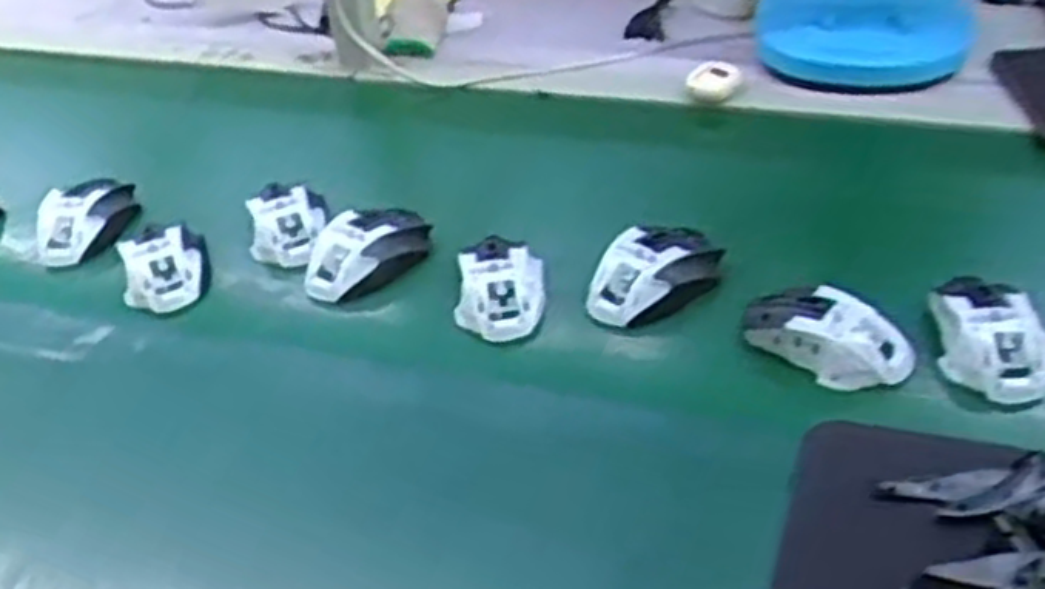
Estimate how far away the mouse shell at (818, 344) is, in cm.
75.9
